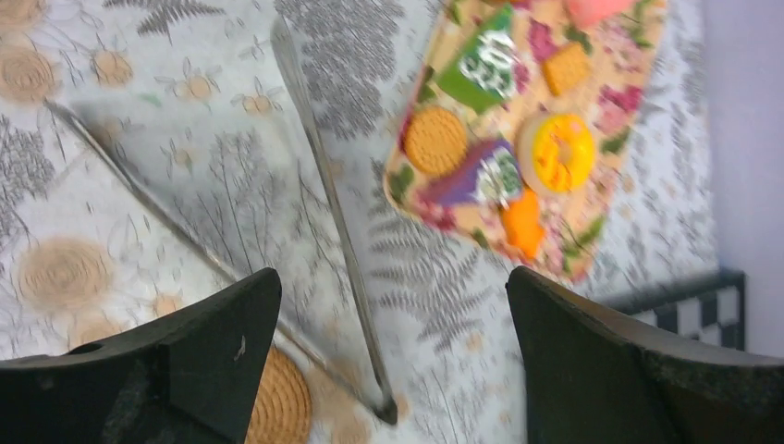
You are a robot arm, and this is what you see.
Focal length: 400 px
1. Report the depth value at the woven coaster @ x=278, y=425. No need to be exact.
26 centimetres
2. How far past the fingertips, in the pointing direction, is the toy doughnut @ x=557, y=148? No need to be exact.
16 centimetres
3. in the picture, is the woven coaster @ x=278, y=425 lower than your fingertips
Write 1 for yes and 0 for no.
1
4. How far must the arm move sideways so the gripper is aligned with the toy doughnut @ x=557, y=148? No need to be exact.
right by 13 centimetres
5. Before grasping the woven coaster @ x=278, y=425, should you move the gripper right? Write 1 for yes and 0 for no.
0
